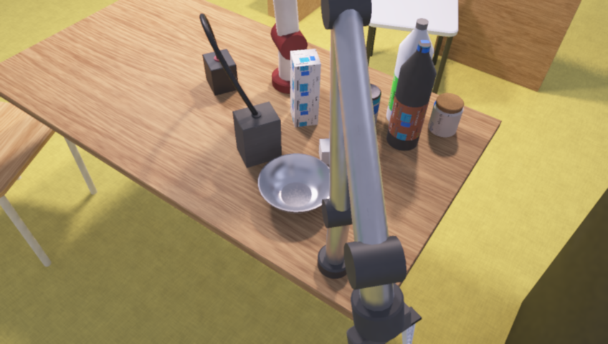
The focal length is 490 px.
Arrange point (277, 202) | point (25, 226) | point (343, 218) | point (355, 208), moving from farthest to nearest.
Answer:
point (25, 226) → point (277, 202) → point (343, 218) → point (355, 208)

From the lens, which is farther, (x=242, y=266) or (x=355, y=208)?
(x=242, y=266)

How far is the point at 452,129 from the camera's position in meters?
1.340

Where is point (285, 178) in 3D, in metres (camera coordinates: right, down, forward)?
(-0.047, 0.016, 1.241)

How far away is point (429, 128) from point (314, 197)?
0.413 meters

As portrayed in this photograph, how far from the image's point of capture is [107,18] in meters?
1.744

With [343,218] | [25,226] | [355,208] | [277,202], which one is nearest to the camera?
[355,208]

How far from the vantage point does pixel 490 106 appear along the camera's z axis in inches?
104.17

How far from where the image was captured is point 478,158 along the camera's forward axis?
1316 millimetres

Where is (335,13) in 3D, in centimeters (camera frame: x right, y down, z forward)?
(4.5, -22.2, 68.4)

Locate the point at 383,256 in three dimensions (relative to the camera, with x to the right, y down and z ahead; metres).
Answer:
(0.093, 0.100, 0.574)

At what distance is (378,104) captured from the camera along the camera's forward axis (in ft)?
4.361

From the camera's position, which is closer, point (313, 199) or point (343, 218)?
point (343, 218)

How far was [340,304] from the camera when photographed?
102.3 cm

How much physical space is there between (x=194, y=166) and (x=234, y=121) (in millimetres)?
166

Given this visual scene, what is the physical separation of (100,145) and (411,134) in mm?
837

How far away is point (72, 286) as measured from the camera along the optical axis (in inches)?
74.26

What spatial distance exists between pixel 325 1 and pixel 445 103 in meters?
0.706

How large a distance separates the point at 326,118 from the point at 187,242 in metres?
0.943

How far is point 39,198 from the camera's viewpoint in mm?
2169

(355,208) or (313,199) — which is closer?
(355,208)

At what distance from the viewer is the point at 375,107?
4.354ft

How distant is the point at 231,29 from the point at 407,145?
31.17 inches
